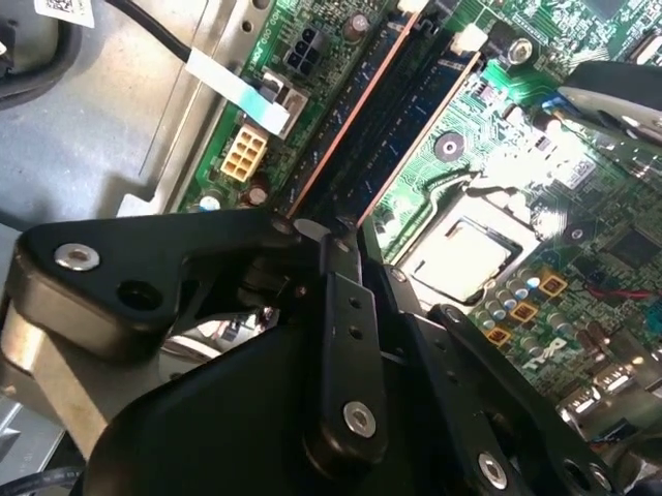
Does the spot at pixel (59, 136) or the spot at pixel (460, 390) sit farther from the camera? Reply in plain English.
Looking at the spot at pixel (59, 136) and the spot at pixel (460, 390), the one further back is the spot at pixel (59, 136).
The spot at pixel (137, 250) is less than 0.2 m from camera, true?
yes
The spot at pixel (112, 341) to the spot at pixel (452, 52), how far? Reply in plain English.
The real-world distance between the spot at pixel (112, 341) and the spot at pixel (452, 52) is approximately 0.121 m.
What's the z-distance of the spot at pixel (112, 341) from the camera? Reply in plain English.
Seen from the camera, the spot at pixel (112, 341) lies at a depth of 0.064 m.
Find the real distance, not the image one, between the spot at pixel (503, 361) and the spot at pixel (137, 250). Reply in plain English.
The spot at pixel (503, 361) and the spot at pixel (137, 250) sit about 0.091 m from each other.
Compared with the spot at pixel (503, 361), is the spot at pixel (414, 132) closer to the camera?
no
What's the distance from my viewpoint to the spot at pixel (452, 52)? Reply in plain English.
Looking through the camera, the spot at pixel (452, 52) is about 0.126 m away.
